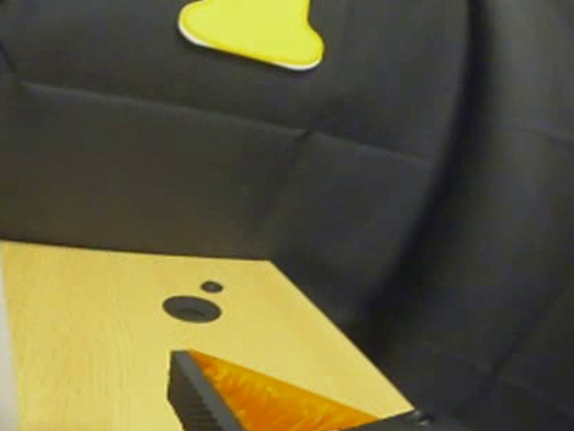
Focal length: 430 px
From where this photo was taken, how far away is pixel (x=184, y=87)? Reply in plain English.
Looks like 41.4 cm.
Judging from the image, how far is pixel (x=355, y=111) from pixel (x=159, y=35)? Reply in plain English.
27.7 cm or so.
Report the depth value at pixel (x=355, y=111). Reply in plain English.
54.1 cm or so.
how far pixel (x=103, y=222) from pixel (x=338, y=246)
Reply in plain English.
Roughly 36.4 cm.
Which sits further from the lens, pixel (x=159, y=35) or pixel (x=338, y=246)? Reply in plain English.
I think pixel (x=338, y=246).
